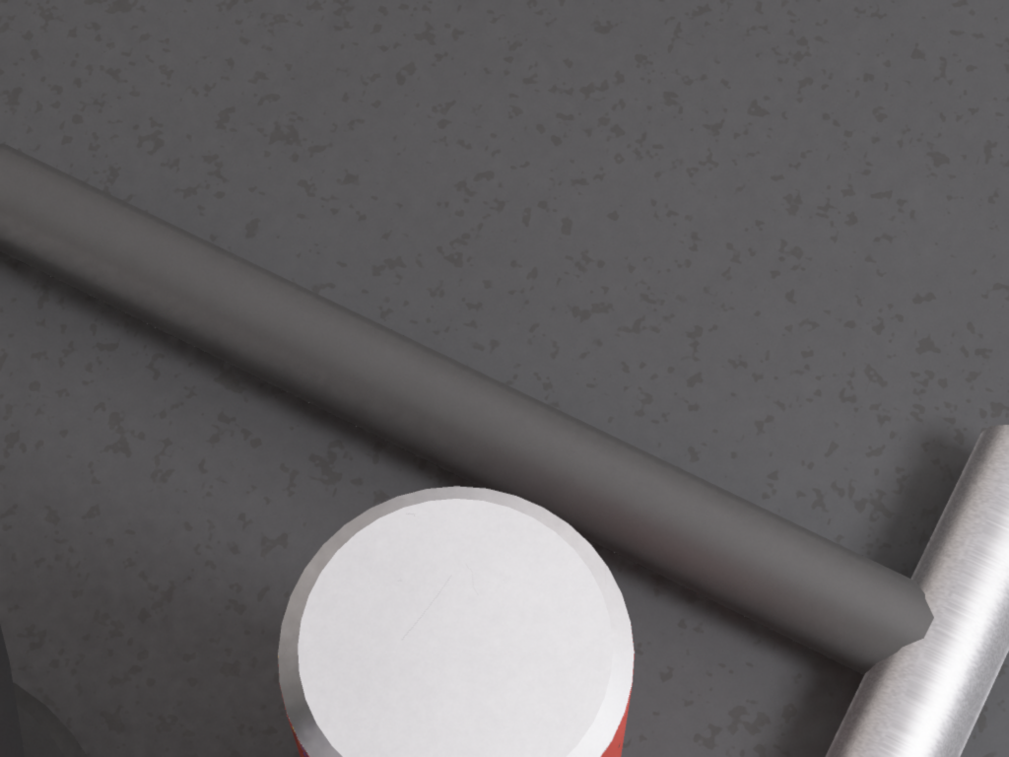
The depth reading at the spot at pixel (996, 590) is 55 centimeters.
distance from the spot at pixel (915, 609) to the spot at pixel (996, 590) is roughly 2 centimeters
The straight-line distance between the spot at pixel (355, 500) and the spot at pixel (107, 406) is 7 centimeters.
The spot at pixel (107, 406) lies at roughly 59 centimeters from the camera.
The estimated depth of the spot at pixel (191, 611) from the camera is 57 centimeters.
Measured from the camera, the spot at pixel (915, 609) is 54 centimeters away.
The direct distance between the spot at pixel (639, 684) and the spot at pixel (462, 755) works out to 14 centimeters.
